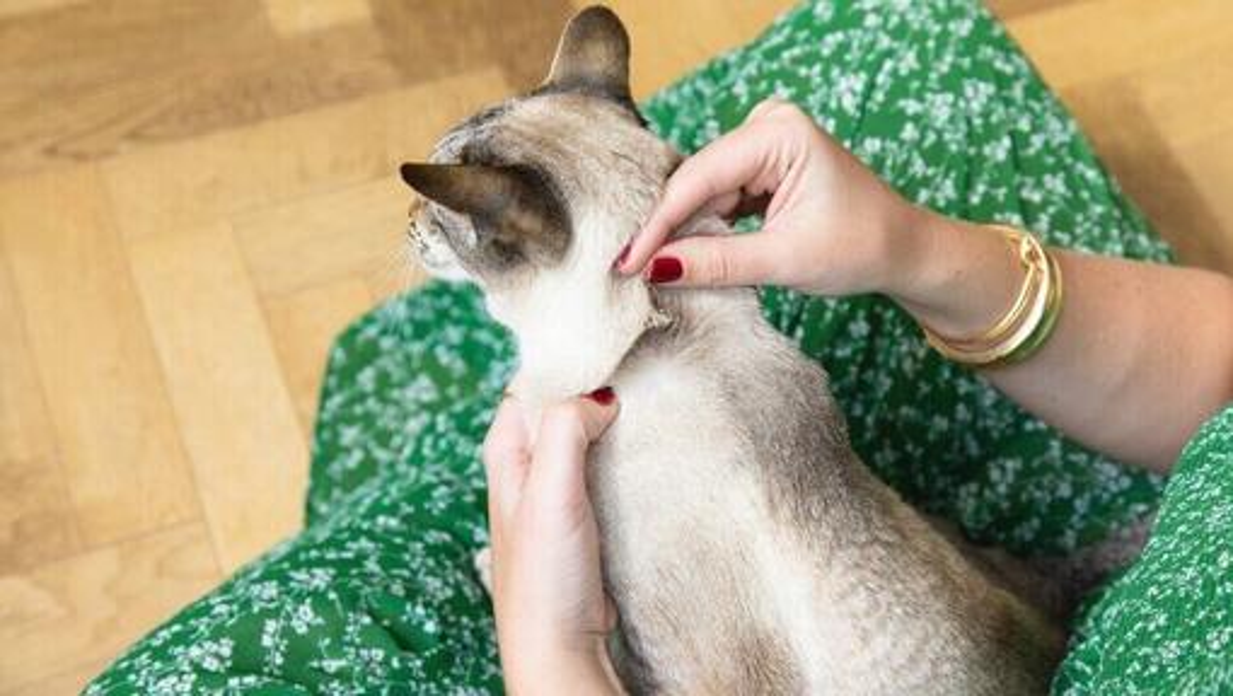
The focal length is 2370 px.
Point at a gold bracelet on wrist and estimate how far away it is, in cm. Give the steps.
Pixel: (1016, 317)
Edges: (973, 366), (1052, 257)
Size in pixels = √((1052 - 973)² + (366 - 257)²) = 135 px
Real size ≈ 5.3 cm
Depth = focal length × real size / size in pixels = 2370 × 5.3 / 135 = 93.0 cm
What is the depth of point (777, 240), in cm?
86.3
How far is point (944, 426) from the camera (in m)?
1.04
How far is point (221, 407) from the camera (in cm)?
131.3
